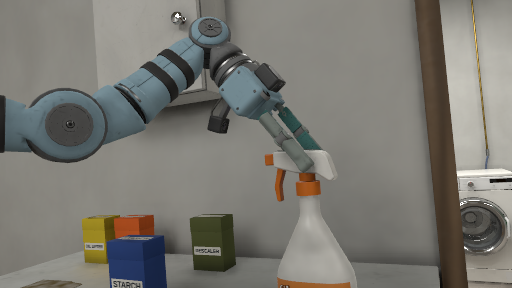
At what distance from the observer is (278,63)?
3.258 feet

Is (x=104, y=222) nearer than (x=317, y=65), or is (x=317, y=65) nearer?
(x=317, y=65)

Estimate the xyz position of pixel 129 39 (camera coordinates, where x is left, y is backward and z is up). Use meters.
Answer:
(0.350, -1.020, 0.289)

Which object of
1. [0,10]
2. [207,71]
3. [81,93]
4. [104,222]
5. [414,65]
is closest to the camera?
[81,93]

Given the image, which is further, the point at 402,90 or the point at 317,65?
the point at 317,65

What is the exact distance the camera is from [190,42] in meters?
0.530

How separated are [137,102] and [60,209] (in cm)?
109.6

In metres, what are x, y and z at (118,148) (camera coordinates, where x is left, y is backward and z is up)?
(0.462, -1.238, -0.015)

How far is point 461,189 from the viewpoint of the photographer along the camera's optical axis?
293.3 centimetres

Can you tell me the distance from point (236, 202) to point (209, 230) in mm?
158

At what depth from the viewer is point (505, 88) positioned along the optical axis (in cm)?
329.0

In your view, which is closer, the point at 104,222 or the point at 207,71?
the point at 207,71

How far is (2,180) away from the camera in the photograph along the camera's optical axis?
1508 millimetres

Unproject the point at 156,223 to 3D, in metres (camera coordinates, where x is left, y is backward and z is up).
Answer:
(0.316, -1.169, -0.252)

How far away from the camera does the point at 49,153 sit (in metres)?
0.408

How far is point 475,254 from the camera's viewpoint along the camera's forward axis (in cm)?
285.8

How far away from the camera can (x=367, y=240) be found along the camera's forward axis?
0.894 m

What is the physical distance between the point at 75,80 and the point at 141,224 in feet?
2.106

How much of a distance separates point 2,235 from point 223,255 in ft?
3.750

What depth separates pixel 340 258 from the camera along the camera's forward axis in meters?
0.468

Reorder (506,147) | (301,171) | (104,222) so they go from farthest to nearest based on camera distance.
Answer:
(506,147), (104,222), (301,171)

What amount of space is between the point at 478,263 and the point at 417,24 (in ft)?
9.018

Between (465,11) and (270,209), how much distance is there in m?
3.388
